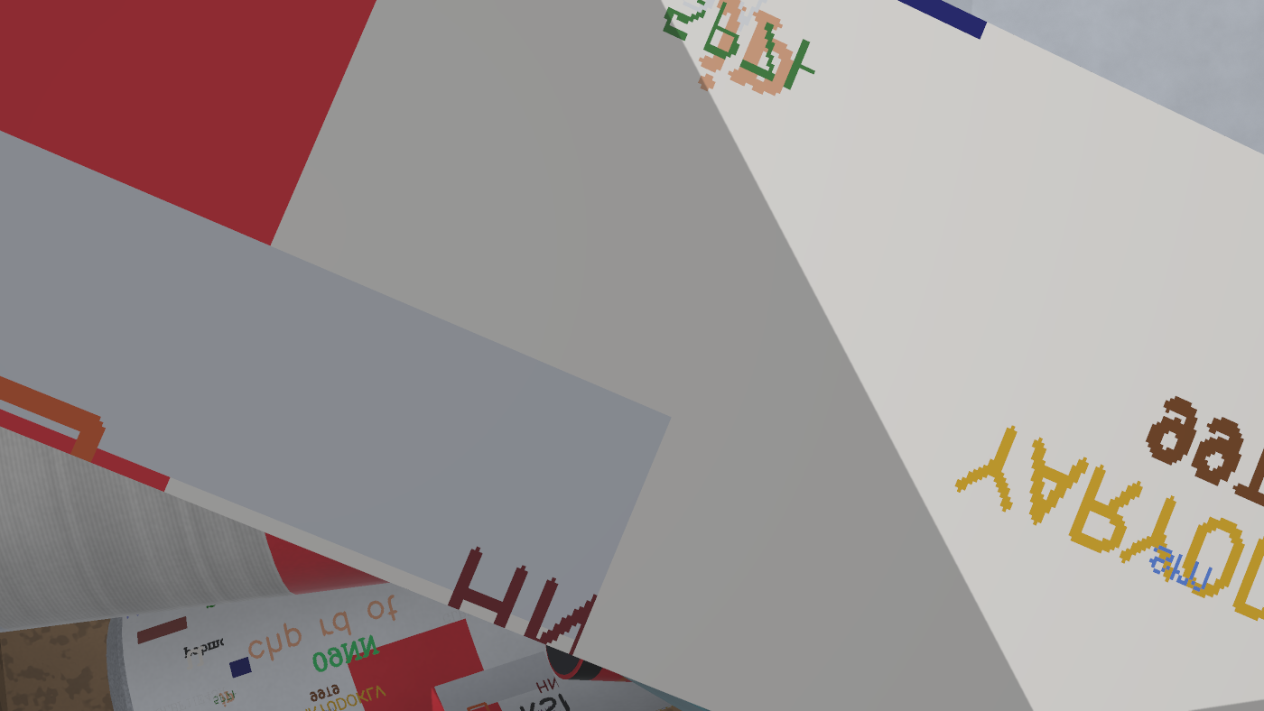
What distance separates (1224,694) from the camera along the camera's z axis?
0.182 metres

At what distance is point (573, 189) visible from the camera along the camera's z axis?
0.171 metres

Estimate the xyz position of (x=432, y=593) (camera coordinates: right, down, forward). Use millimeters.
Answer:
(-16, 20, 169)

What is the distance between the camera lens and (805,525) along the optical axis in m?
0.175

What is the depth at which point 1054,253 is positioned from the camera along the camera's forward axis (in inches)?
7.04

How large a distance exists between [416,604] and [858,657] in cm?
18.1

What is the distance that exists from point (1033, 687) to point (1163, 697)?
0.040 ft

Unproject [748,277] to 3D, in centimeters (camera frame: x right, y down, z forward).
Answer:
(1.0, -0.7, 17.4)

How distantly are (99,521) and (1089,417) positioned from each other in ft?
0.541

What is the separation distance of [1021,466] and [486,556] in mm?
47

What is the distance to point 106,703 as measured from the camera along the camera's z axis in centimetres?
46.7

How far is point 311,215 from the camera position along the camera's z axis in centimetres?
16.7

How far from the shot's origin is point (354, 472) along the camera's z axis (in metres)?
0.168

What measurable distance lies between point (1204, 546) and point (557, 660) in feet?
0.503

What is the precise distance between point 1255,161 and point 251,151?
3.47 inches

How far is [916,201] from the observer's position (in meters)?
0.177

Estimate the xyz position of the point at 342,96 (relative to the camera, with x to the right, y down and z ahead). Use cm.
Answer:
(-2.4, -2.1, 16.7)

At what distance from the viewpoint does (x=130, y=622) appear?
35.8 centimetres
